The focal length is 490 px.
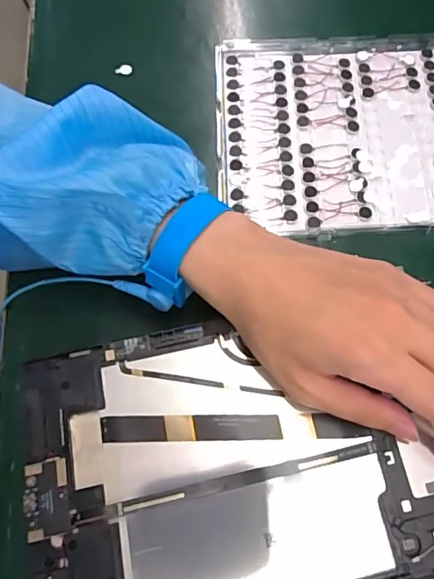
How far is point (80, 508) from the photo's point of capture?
0.827ft

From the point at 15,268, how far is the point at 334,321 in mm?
214

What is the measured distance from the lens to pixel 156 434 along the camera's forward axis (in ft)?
0.87

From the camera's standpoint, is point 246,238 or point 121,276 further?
point 121,276

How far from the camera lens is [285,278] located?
9.45 inches

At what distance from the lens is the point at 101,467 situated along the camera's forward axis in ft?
0.85

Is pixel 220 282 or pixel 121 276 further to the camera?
pixel 121 276

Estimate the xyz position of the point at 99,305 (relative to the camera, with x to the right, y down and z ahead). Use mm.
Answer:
(-75, 10, 335)

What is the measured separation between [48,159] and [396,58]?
0.883ft

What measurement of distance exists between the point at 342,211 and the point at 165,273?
134mm

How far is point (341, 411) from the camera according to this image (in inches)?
9.49

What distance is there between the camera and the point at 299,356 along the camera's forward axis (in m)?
0.23

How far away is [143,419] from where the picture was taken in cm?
26.8

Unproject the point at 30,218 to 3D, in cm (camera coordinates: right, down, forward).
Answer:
(-9.3, -3.7, 26.0)

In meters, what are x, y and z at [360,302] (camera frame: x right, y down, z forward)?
(0.070, 0.006, 0.225)

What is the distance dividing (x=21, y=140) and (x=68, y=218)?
47 mm

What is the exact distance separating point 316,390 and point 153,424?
0.09m

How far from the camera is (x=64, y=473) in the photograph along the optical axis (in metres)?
0.26

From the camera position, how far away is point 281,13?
1.347ft

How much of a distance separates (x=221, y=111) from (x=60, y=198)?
15.4 centimetres
